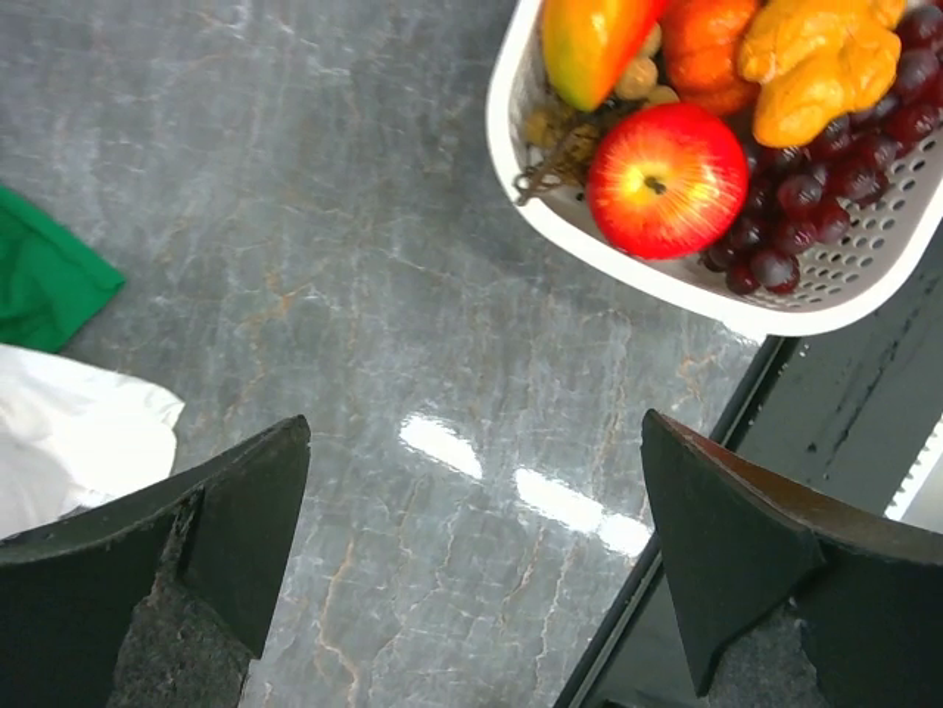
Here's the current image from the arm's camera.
- Q: lateral offset of the basket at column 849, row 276 from the end effector's fingertips. A rough figure will do. Tell me briefly.
- 0.21 metres right, approximately.
- Report the distance the basket lies ahead of the fingertips along the gripper's heading. A rough figure will do. Tell me briefly.
- Close to 0.16 metres.
